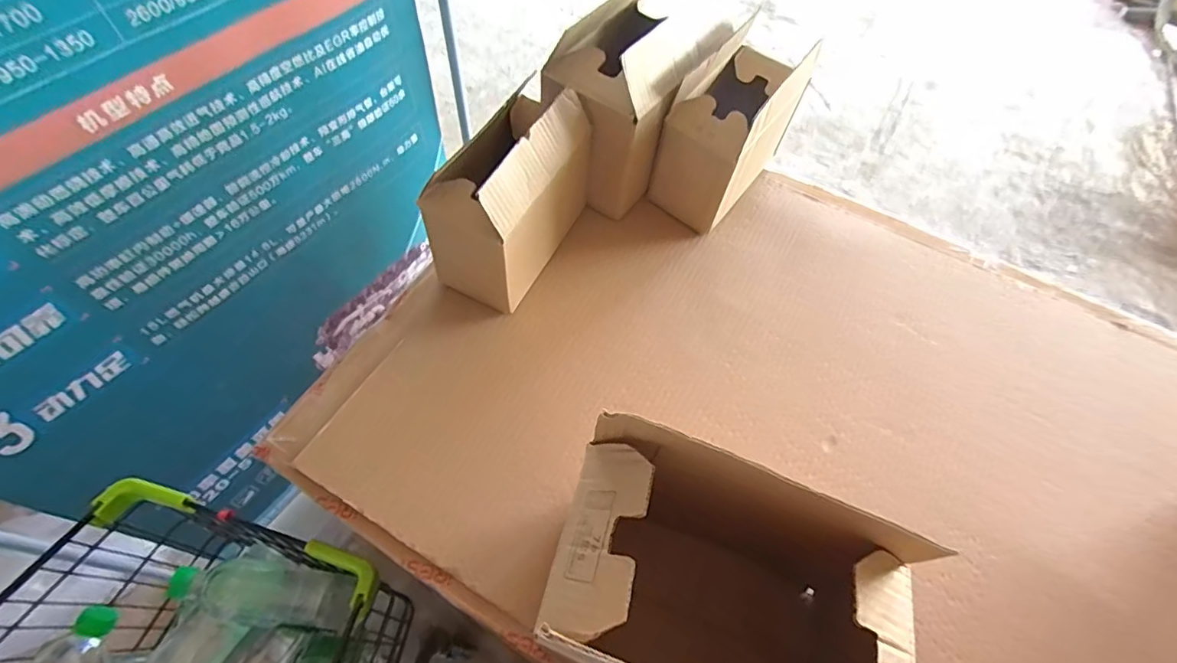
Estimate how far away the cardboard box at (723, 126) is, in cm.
68.1
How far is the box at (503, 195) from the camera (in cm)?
60.3
